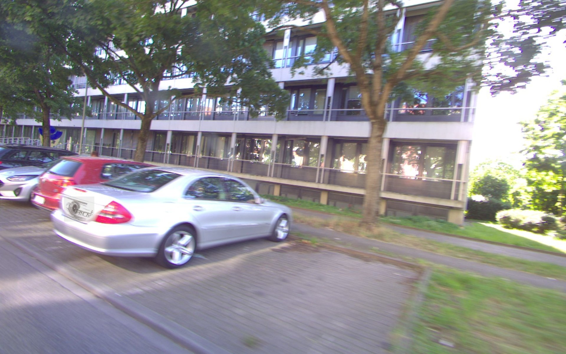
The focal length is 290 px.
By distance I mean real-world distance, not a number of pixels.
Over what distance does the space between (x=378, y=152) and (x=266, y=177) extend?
491 inches

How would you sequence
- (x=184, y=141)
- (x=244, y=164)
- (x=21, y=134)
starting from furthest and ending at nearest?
(x=21, y=134) > (x=184, y=141) > (x=244, y=164)

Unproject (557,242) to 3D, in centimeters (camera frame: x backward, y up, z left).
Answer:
(-1061, -201, -997)

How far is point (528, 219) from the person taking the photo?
15.9 metres

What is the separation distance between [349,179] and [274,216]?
1295 centimetres

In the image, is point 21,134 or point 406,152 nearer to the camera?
point 406,152

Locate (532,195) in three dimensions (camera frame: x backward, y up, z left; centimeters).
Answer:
(-2053, -69, -1754)

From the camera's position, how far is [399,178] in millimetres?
17026

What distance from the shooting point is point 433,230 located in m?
10.7

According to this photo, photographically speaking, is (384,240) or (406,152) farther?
(406,152)

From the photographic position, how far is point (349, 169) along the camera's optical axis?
19.0 m

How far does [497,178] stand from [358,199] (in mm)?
15570

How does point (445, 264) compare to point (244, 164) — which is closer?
point (445, 264)

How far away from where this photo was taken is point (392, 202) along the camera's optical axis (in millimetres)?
17151

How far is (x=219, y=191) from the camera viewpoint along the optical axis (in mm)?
5256

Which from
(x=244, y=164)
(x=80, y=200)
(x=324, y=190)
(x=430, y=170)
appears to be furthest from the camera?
(x=244, y=164)

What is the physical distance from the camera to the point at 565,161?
1234 cm

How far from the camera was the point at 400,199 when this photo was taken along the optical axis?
15.8 metres

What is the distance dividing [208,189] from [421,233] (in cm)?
788

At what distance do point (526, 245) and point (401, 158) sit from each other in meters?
8.57

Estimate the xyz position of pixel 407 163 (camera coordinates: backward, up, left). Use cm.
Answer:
(-1724, 124, -731)

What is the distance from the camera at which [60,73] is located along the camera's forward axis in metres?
14.8

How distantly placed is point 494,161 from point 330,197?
40.4 m
